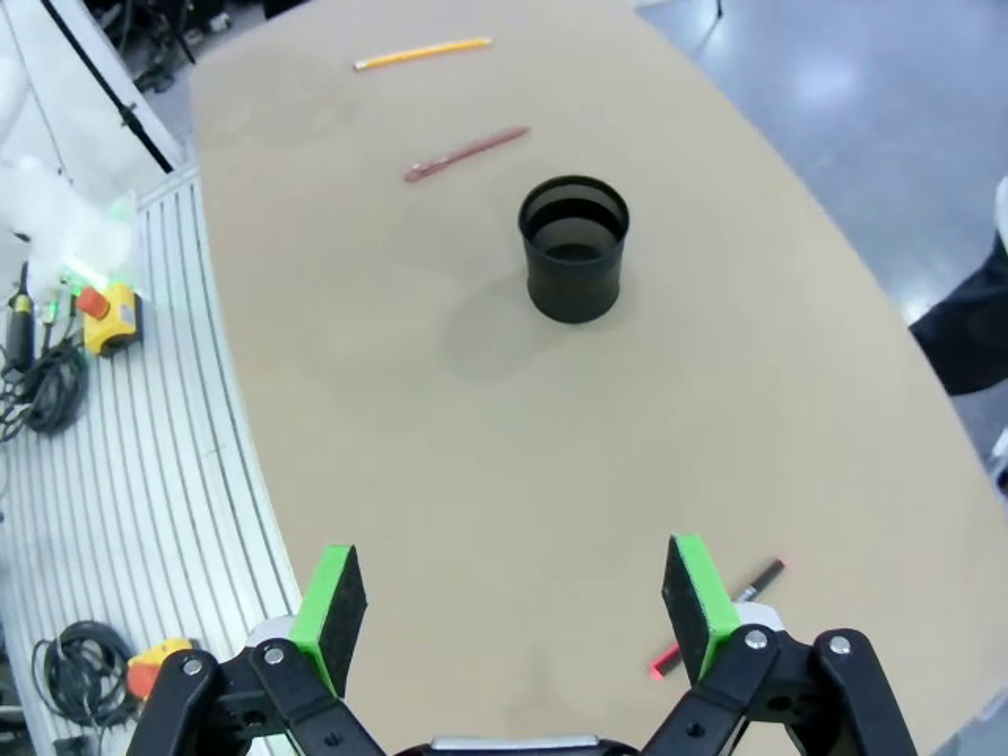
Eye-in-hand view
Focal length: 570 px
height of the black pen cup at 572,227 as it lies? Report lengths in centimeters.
9.5 centimetres
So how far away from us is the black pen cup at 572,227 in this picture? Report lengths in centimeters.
46.7 centimetres
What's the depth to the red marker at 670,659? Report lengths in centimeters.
38.5 centimetres
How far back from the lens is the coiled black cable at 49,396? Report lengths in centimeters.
66.8 centimetres
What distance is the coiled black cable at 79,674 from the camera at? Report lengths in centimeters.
51.8 centimetres
